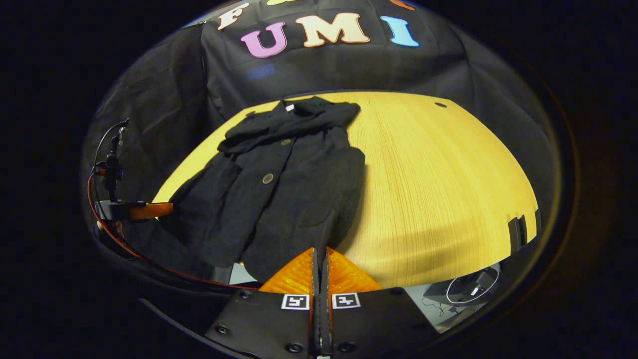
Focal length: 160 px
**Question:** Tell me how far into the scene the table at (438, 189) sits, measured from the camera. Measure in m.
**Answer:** Roughly 0.212m

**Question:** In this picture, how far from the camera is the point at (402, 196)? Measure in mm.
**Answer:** Roughly 219mm

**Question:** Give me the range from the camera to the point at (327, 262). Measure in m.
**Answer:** Roughly 0.118m

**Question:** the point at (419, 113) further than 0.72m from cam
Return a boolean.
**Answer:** False

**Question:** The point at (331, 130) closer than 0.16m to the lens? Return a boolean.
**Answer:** False

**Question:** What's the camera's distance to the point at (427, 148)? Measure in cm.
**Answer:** Roughly 28.2cm

